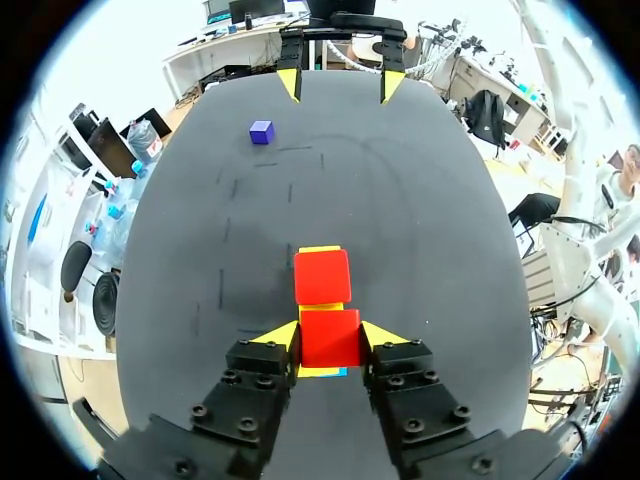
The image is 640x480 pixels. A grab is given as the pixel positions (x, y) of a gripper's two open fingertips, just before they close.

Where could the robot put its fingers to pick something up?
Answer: [[283, 289], [359, 282]]

